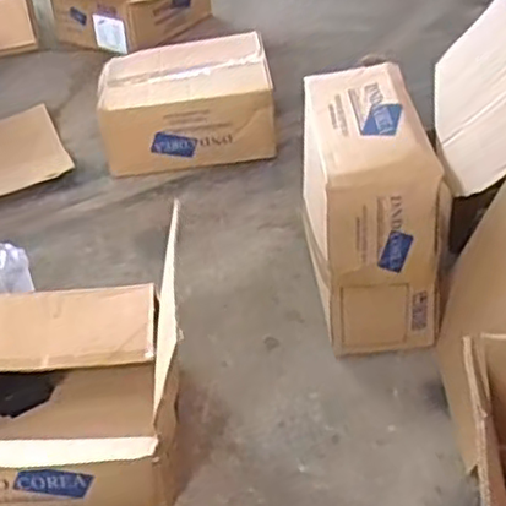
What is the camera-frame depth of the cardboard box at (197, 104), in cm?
164.7
